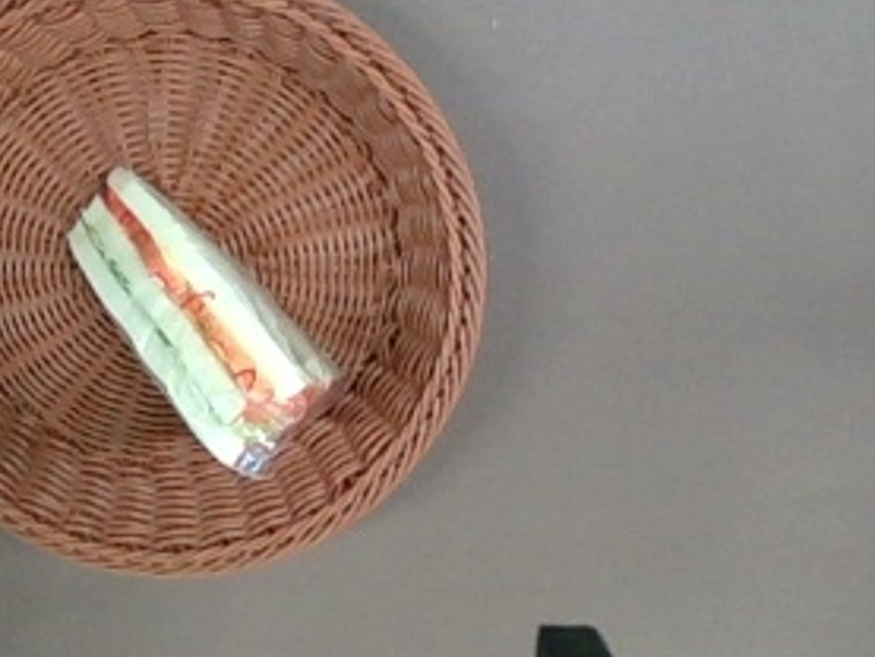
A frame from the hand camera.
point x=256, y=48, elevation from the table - 0.021 m
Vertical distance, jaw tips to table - 0.451 m
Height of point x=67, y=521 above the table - 0.046 m
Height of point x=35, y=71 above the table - 0.018 m
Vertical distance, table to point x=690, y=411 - 0.000 m
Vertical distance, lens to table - 0.599 m
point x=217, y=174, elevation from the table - 0.016 m
